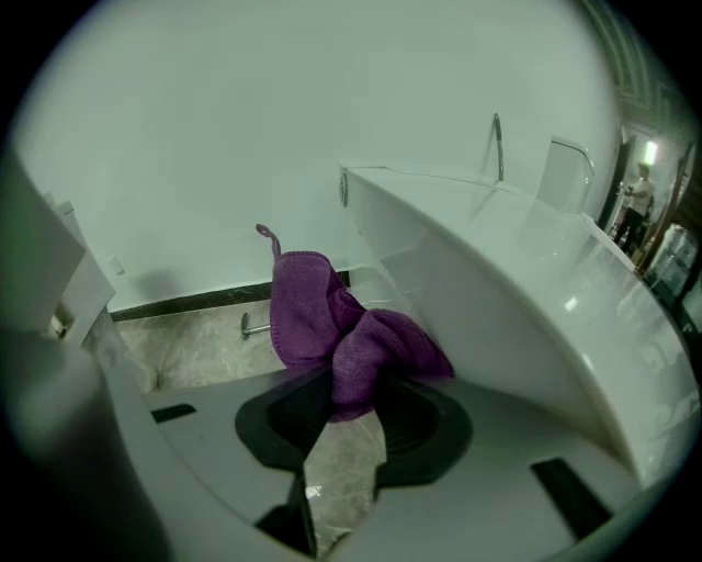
> What is the depth value of the cloth seen at (328, 328)? Roughly is fine.
Estimated at 116 mm.
> From where the camera sits, does the spot at pixel (275, 234) lie nearer than the spot at pixel (362, 200)?
Nope
> Camera distance of the spot at pixel (267, 391)? Roughly is fine.
About 60 mm from the camera.
> Which has more distance from the camera: the spot at pixel (430, 142) or the spot at pixel (247, 303)?
Probably the spot at pixel (247, 303).
